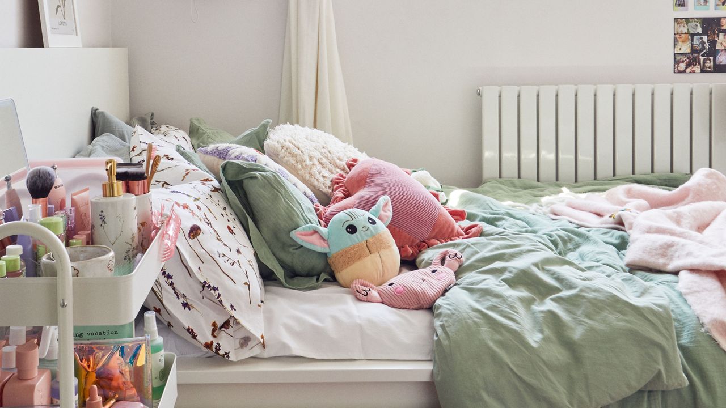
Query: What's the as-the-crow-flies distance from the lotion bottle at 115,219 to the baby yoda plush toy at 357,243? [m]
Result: Approx. 0.78 m
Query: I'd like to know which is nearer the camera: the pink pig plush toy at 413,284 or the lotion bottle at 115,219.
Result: The lotion bottle
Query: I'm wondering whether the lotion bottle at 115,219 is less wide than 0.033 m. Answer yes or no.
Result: No
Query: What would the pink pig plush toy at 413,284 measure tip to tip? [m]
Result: Approx. 0.25 m
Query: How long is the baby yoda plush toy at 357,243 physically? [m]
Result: Approx. 0.27 m
